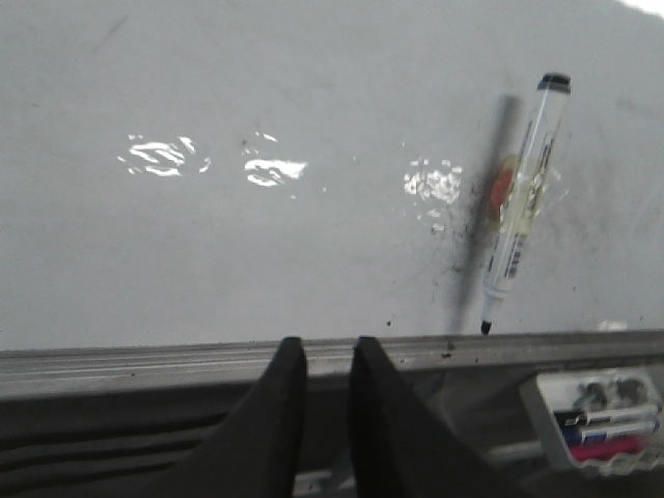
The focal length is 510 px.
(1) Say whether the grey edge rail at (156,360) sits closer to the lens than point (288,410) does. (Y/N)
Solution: N
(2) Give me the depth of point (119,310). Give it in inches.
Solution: Looks like 8.3 in.
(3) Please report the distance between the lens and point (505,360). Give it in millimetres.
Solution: 299 mm.
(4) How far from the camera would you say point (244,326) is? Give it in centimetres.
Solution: 23.4 cm, roughly.
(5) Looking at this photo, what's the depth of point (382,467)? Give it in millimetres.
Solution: That's 79 mm.
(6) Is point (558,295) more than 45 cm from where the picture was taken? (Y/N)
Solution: N
